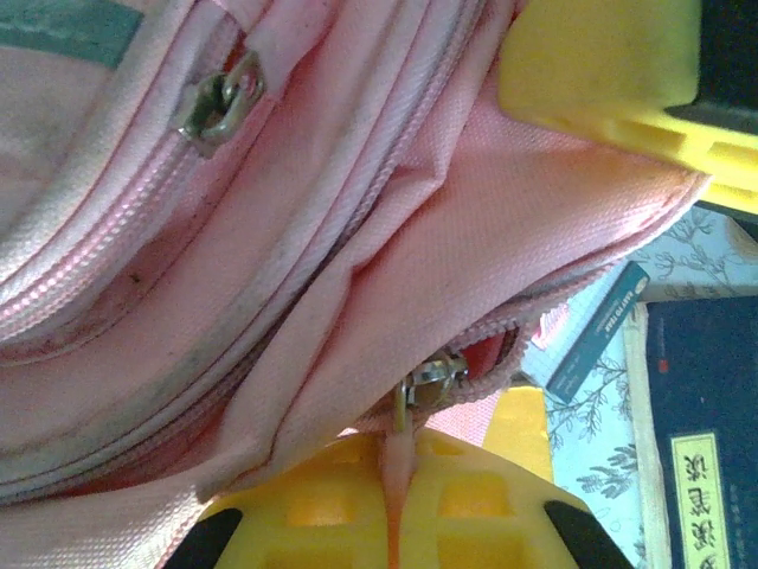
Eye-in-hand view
1. State the distance between the gripper fingertips and the bag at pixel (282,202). In inches, please.
2
2. What's the approach distance from the fingertips to the dark blue book at pixel (701,343)? In inches, please.
6
3. Which way is the dark blue book at pixel (701,343) from the fingertips, left or right, and how far? In inches, please. Positive means right.
7
4. Side offset from my fingertips to the zip slider at pixel (217,106)? In inches, please. Use signs: + is right.
-1
